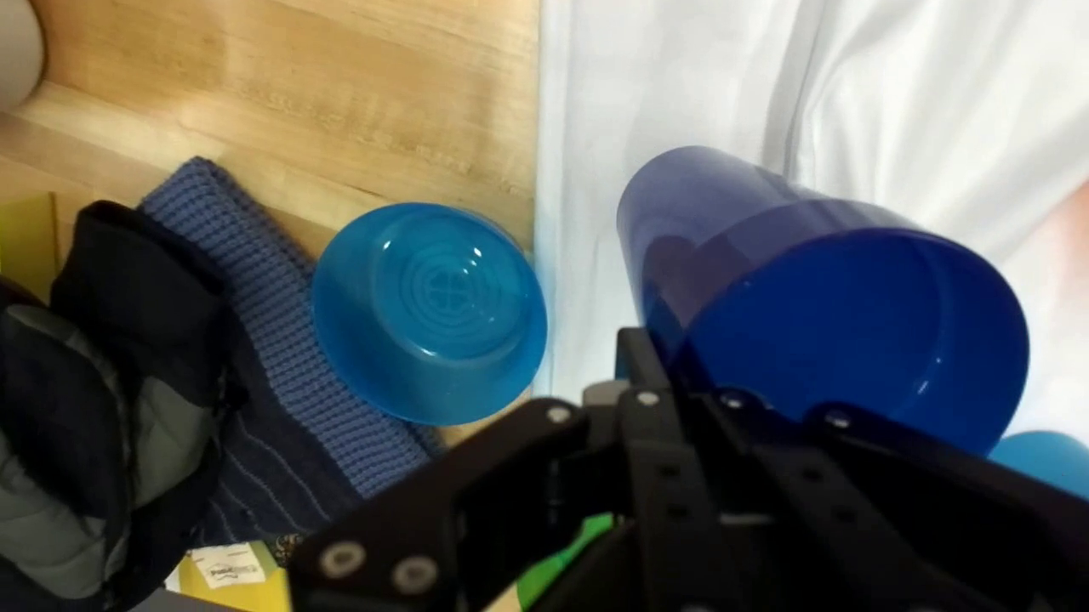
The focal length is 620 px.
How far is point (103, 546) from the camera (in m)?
0.34
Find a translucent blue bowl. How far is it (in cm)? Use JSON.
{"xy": [429, 300], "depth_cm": 35.3}
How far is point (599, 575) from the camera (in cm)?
8.3
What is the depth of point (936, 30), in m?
0.27
